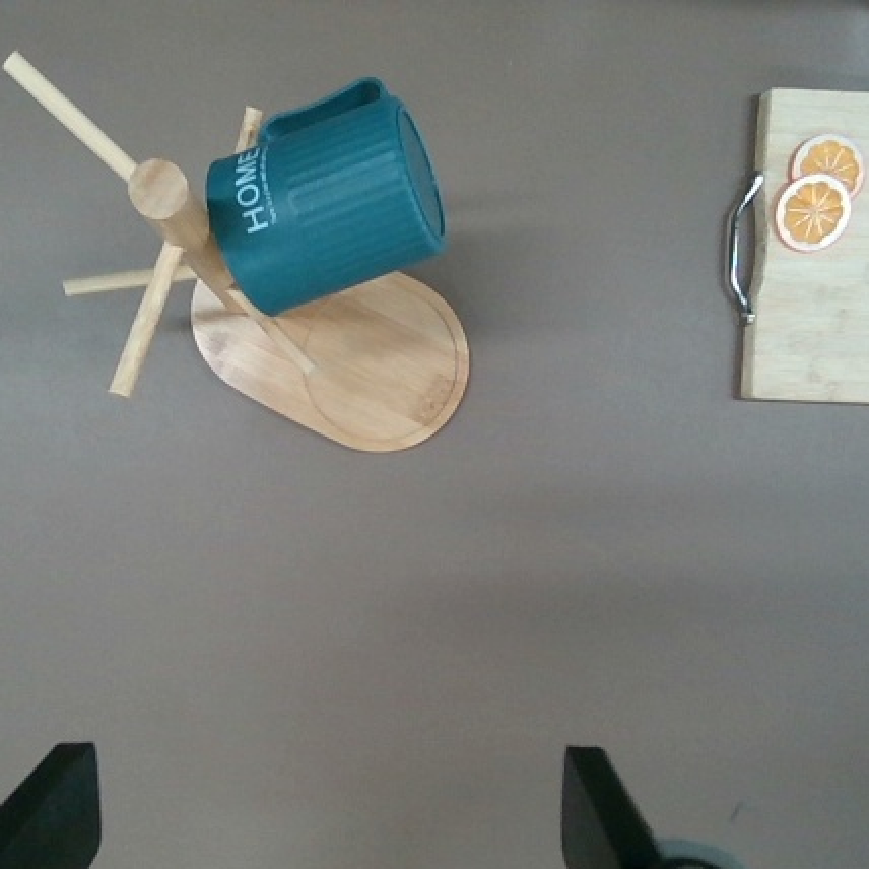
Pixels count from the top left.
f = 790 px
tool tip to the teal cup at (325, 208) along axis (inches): 8.3
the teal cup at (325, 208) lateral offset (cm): left by 1.5
